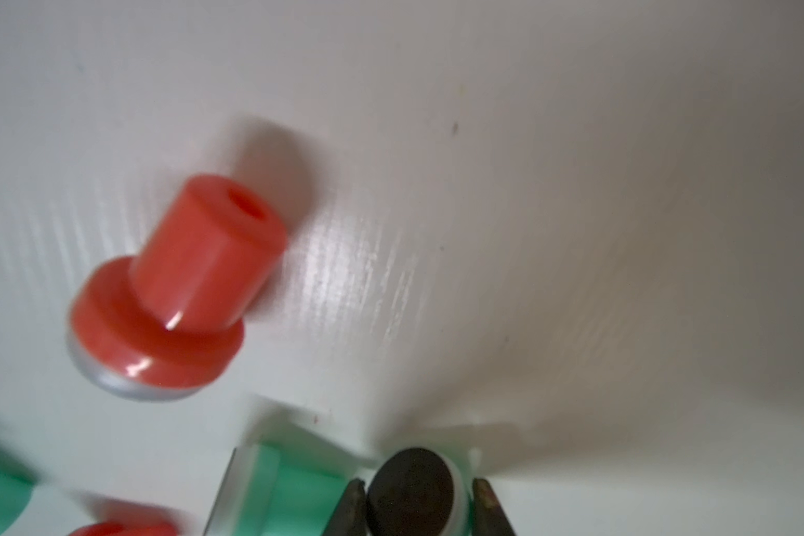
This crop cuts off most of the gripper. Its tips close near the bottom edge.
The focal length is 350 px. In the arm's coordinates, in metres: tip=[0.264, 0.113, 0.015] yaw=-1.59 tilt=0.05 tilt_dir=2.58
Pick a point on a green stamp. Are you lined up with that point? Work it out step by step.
Green stamp: at (414, 508)
Going straight down, the gripper lands at: (421, 504)
Gap right in the picture: about -0.002 m
Gap up in the picture: about 0.006 m
Picture right, in the arm's axes = (cos(yaw), sin(yaw)) = (cos(-1.59), sin(-1.59)) = (-0.019, -1.000)
Picture up, in the arm's axes = (-sin(yaw), cos(yaw)) = (1.000, -0.019)
Move = gap right * picture right + gap up * picture up = -0.002 * (-0.019, -1.000) + 0.006 * (1.000, -0.019) = (0.006, 0.002) m
Goal = tip + move = (0.264, 0.113) + (0.006, 0.002) = (0.270, 0.115) m
Length of the move = sqrt(0.006^2 + 0.002^2) = 0.006 m
Lined up (within 0.02 m)? 0.006 < 0.02, so yes
